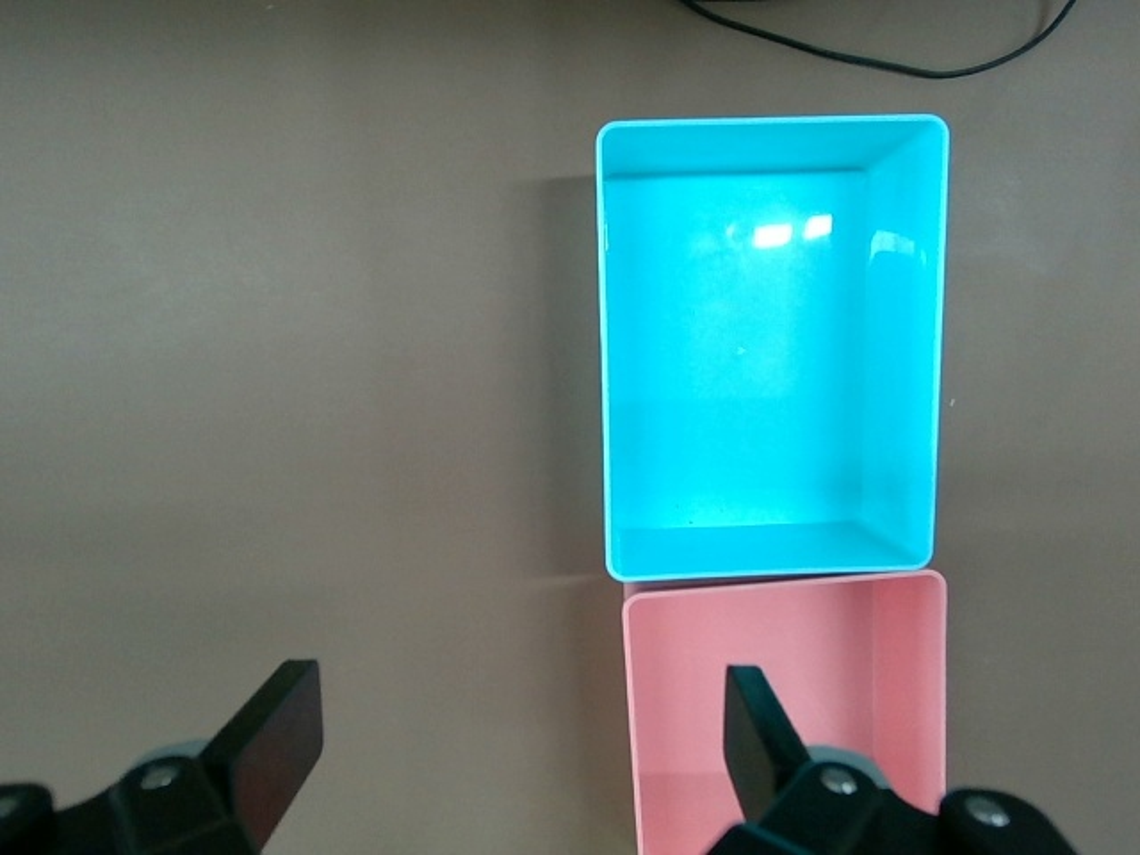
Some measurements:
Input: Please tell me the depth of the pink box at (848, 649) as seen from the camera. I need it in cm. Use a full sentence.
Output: Measured from the camera, the pink box at (848, 649) is 61.3 centimetres away.
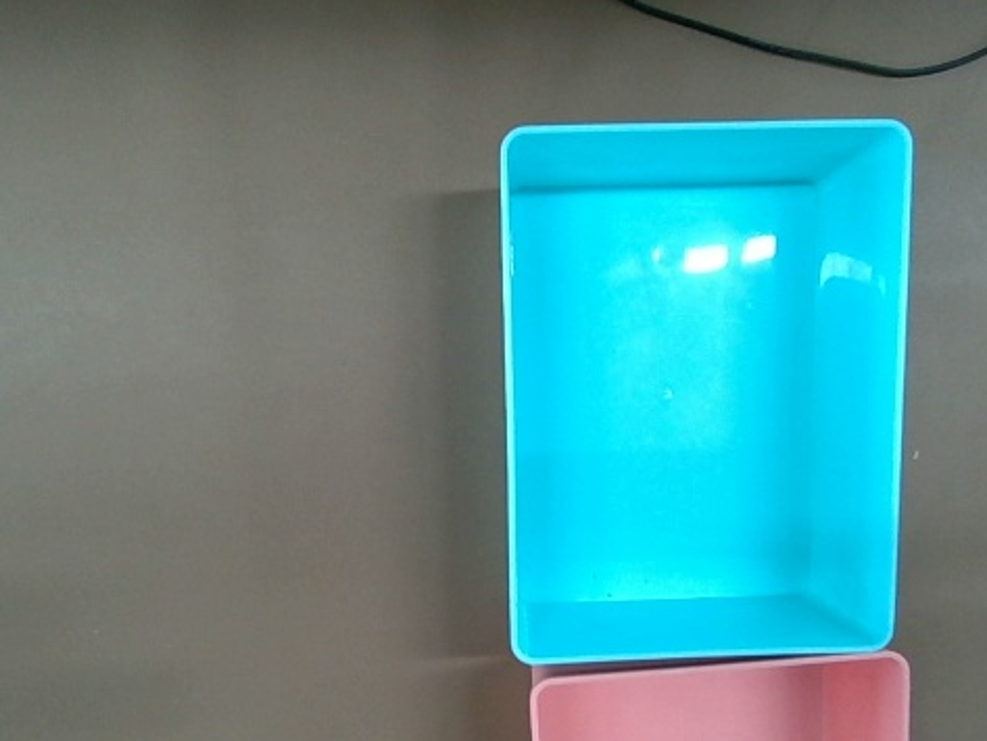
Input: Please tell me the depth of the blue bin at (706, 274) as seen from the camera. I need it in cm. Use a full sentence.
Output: Measured from the camera, the blue bin at (706, 274) is 57.6 centimetres away.
